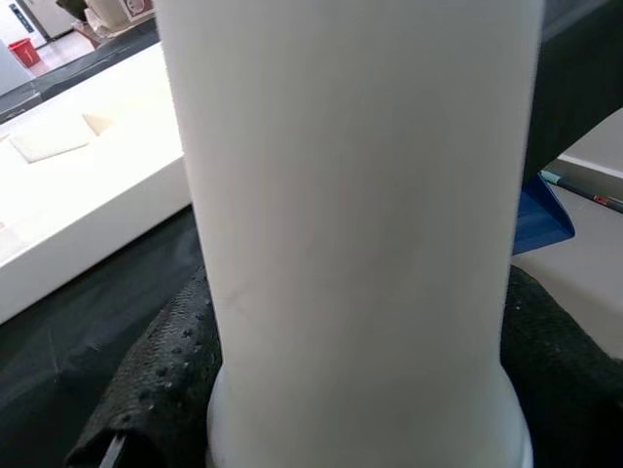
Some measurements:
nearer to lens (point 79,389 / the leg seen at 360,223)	leg seen at 360,223
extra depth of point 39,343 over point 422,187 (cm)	14.6
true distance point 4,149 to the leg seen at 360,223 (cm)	46.7
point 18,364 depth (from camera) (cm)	19.1
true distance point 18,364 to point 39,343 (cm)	1.2
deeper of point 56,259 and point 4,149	point 4,149
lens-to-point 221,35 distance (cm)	4.5
